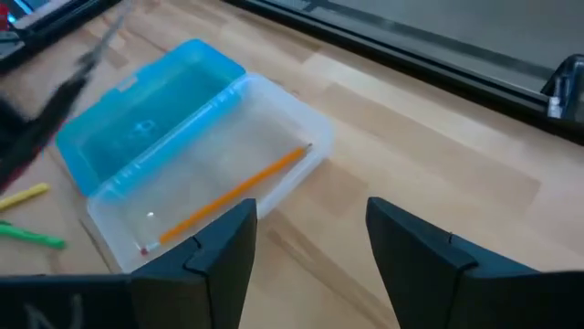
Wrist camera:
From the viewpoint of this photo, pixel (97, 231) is 0.299 metres away.
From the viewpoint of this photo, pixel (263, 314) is 0.232 metres away.
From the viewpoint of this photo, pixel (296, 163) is 0.301 metres away.
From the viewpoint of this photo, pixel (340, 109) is 0.328 metres away.
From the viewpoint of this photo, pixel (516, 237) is 0.227 metres away.
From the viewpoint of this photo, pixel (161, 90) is 0.395 metres away.
